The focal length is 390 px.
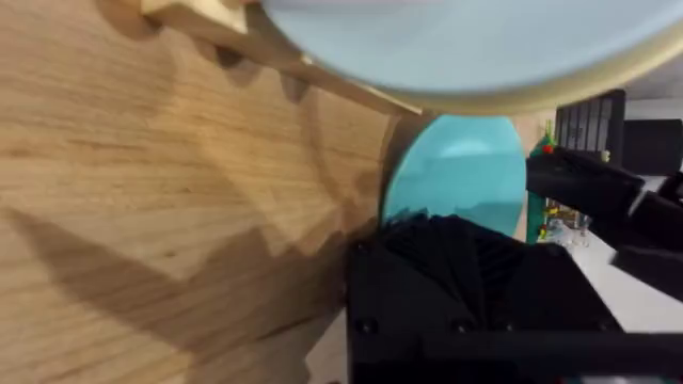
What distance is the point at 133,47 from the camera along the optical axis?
8.9 cm

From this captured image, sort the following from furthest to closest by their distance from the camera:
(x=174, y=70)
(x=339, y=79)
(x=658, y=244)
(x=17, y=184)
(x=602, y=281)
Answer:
1. (x=602, y=281)
2. (x=658, y=244)
3. (x=339, y=79)
4. (x=174, y=70)
5. (x=17, y=184)

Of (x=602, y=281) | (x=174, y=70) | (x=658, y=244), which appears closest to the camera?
(x=174, y=70)

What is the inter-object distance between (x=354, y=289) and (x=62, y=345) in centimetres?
8.7

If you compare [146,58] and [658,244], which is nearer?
[146,58]

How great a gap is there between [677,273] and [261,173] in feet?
0.81

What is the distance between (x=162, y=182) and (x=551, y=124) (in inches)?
28.28

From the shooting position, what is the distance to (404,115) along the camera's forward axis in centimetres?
17.8

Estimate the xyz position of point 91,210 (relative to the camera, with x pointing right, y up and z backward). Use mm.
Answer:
(-53, -3, -84)

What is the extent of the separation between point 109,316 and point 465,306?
106 millimetres

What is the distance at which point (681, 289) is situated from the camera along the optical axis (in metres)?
0.23

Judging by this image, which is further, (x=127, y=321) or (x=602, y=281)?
(x=602, y=281)

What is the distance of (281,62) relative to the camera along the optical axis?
120 millimetres

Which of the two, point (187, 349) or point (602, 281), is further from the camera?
point (602, 281)

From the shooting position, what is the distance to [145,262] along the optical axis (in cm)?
9.5

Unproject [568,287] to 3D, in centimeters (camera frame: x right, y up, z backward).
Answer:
(8.5, -3.4, -14.4)

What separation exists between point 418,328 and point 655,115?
238.2cm

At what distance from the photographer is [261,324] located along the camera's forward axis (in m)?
0.13

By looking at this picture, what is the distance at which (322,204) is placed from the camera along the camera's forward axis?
153mm

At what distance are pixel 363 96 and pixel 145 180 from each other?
93 millimetres

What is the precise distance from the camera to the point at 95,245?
0.280 ft

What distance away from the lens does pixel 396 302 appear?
0.441 ft

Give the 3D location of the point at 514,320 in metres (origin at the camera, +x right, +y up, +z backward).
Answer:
(0.059, -0.042, -0.130)
